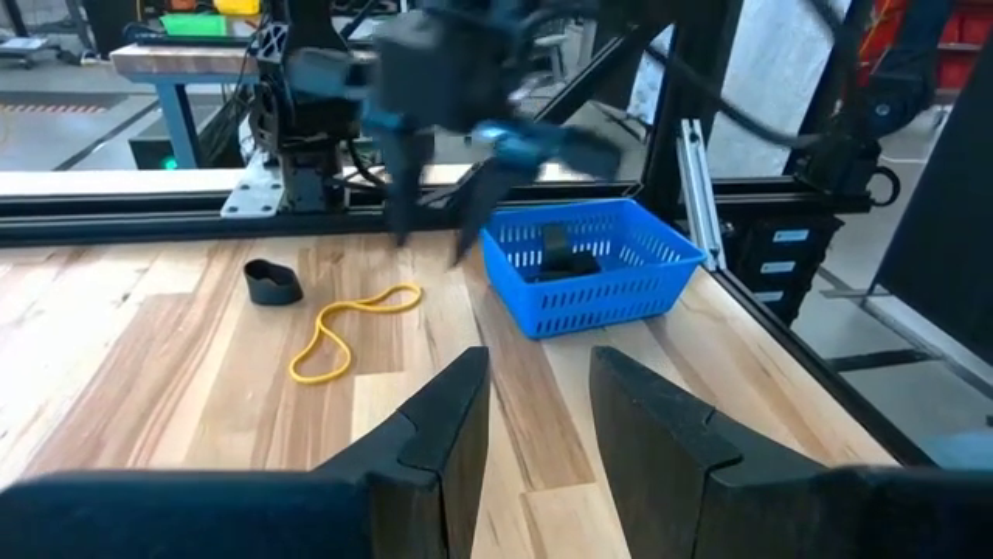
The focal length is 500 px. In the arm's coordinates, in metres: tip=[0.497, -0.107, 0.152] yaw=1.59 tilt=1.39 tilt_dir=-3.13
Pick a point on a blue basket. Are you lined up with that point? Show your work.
Blue basket: at (543, 300)
Spot straight below the gripper: below the picture
Gap right in the picture: about 0.024 m
Gap up in the picture: about 0.210 m
Picture right, in the arm's axes = (cos(yaw), sin(yaw)) = (cos(1.59), sin(1.59)) = (-0.019, 1.000)
Picture up, in the arm's axes = (-sin(yaw), cos(yaw)) = (-1.000, -0.019)
Move = gap right * picture right + gap up * picture up = 0.024 * (-0.019, 1.000) + 0.210 * (-1.000, -0.019) = (-0.210, 0.020) m
Target = tip + move = (0.497, -0.107) + (-0.210, 0.020) = (0.287, -0.087) m
Distance to move = sqrt((-0.210)^2 + 0.020^2) = 0.211 m
Lined up (within 0.02 m)? 0.211 >= 0.02, so no
